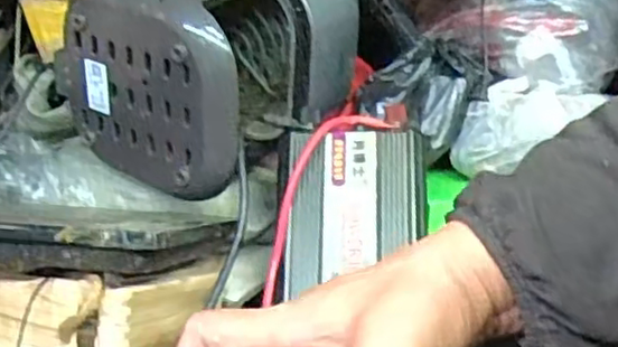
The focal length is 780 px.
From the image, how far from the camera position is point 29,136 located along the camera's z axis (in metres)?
1.093

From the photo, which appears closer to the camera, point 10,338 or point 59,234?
point 59,234

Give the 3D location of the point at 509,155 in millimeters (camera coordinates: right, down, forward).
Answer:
(260, -24, 1019)

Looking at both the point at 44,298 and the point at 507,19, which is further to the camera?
the point at 507,19

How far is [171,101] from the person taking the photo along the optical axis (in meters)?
0.862

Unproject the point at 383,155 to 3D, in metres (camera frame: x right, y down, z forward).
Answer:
(0.090, -0.022, 0.944)

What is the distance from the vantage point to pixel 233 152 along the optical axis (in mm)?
915

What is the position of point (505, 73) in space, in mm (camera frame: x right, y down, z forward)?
(275, -141, 1099)

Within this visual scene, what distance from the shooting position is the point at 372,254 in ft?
3.004

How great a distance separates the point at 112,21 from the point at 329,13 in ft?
0.936

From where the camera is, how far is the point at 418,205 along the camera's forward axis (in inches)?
37.43

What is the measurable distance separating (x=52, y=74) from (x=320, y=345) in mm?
800

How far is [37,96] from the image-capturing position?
1.033 meters

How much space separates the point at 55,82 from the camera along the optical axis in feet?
3.293

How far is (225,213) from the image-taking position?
1.034 meters

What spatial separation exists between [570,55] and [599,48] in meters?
0.051

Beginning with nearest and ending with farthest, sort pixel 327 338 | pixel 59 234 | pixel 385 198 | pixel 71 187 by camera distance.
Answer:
1. pixel 327 338
2. pixel 59 234
3. pixel 385 198
4. pixel 71 187

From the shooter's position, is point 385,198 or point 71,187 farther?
point 71,187

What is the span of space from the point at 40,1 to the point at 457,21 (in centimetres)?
59.8

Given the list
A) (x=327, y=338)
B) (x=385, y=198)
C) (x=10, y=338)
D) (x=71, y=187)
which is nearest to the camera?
(x=327, y=338)

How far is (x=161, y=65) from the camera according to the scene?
0.846 meters

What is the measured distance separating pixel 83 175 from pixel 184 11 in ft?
1.062

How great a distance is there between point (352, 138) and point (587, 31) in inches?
15.21
